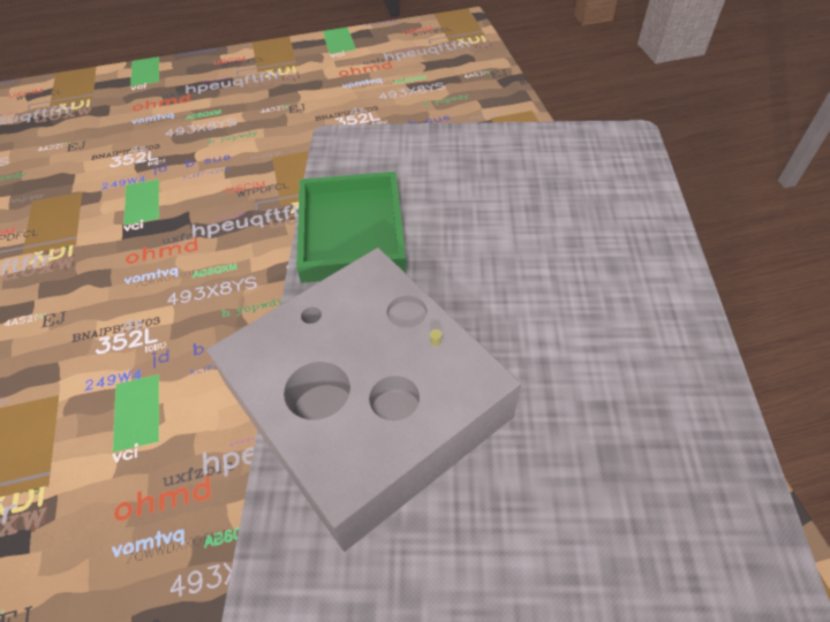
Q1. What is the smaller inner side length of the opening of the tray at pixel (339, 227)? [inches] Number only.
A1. 2

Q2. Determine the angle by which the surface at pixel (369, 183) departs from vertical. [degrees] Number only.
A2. 4

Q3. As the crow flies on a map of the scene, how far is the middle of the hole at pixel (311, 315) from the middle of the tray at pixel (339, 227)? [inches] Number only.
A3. 4

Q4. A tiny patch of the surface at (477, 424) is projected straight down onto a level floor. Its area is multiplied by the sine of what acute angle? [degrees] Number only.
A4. 1

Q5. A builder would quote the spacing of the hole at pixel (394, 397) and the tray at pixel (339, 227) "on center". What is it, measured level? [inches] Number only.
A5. 6

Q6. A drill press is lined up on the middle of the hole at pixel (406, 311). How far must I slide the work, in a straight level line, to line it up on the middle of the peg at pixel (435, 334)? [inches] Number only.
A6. 1

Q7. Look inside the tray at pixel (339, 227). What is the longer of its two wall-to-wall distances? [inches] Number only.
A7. 3

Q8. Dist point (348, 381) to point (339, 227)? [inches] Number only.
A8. 5

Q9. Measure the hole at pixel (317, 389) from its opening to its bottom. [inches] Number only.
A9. 1

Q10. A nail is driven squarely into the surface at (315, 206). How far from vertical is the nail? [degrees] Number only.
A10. 0

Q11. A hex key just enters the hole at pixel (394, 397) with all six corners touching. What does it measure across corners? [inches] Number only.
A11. 1

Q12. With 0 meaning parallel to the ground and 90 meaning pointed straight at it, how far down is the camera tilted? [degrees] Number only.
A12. 53

